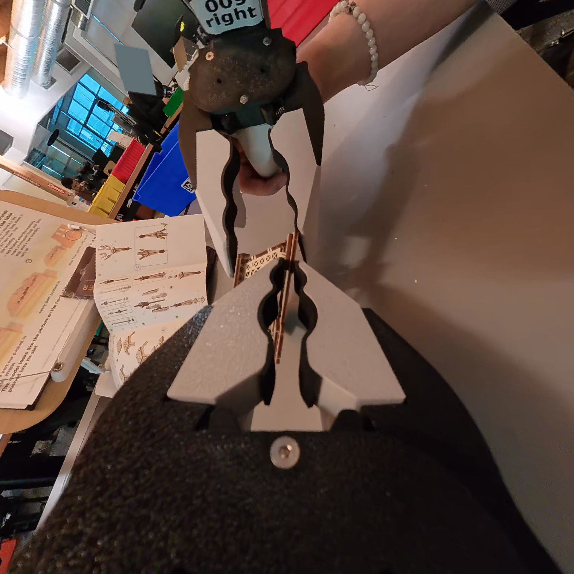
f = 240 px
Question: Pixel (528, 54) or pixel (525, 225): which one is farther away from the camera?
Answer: pixel (528, 54)

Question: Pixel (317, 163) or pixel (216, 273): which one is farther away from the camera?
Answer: pixel (216, 273)

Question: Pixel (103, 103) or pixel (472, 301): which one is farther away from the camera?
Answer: pixel (103, 103)

